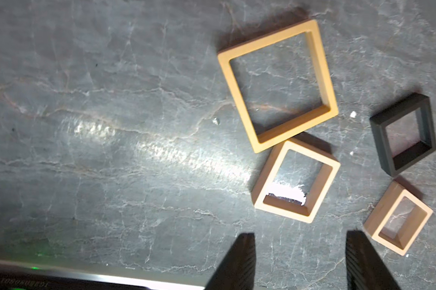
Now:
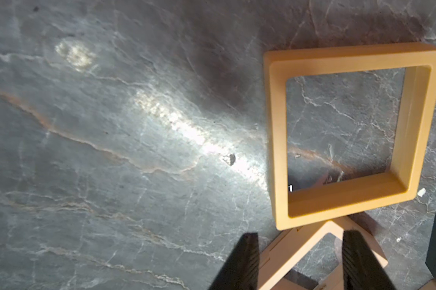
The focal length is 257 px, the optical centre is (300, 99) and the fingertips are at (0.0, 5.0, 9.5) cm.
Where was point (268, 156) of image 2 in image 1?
[237, 113]
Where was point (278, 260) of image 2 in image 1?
[264, 176]
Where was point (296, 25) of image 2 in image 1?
[229, 32]
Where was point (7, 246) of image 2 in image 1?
[105, 205]
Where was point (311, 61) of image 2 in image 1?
[239, 48]
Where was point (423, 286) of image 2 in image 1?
[388, 187]
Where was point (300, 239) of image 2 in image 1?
[273, 159]
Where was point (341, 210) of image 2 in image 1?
[290, 132]
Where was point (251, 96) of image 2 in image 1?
[217, 79]
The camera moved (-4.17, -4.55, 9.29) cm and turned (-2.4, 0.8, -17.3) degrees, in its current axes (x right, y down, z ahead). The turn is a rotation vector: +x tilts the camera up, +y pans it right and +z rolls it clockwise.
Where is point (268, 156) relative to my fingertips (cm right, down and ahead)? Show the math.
Match in image 1: (237, 113)
Lens distortion: small
Without the rotation = (237, 113) rotated by (2.4, -0.8, 17.3) degrees = (234, 82)
Parallax in y = 82 − 156 = -74 px
Pixels from centre = 82 − 99 = -17 px
Depth = (focal length × move down − pixels from centre × move ahead) ÷ parallax = (257 × (-4.55) − (-17) × 9.29) ÷ (-74) = (-1169.35 − (-157.93)) ÷ (-74) = -1011.42 ÷ (-74) = 13.7 cm
Right of the camera ≈ -1.7 cm
Down from the camera ≈ 2.8 cm
From the fingertips = (right, down, depth) − fingertips = (-1.7, 2.8, 13.7) − (0.0, 5.0, 9.5) = (-1.7, -2.2, 4.2) cm
Is that point where the fingertips would close? no
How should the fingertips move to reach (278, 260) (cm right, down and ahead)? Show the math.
Match in image 1: (264, 176)
Lens distortion: small
Without the rotation = (264, 176) rotated by (2.4, -0.8, 17.3) degrees = (241, 150)
Parallax in y = 150 − 260 = -110 px
Pixels from centre = 150 − 99 = 51 px
Depth = (focal length × move down − pixels from centre × move ahead) ÷ parallax = (257 × (-4.55) − 51 × 9.29) ÷ (-110) = (-1169.35 − 473.79) ÷ (-110) = -1643.14 ÷ (-110) = 14.9 cm
Right of the camera ≈ -1.3 cm
Down from the camera ≈ 8.8 cm
From the fingertips = (right, down, depth) − fingertips = (-1.3, 8.8, 14.9) − (0.0, 5.0, 9.5) = (-1.3, 3.8, 5.4) cm
Is that point where the fingertips would close? no
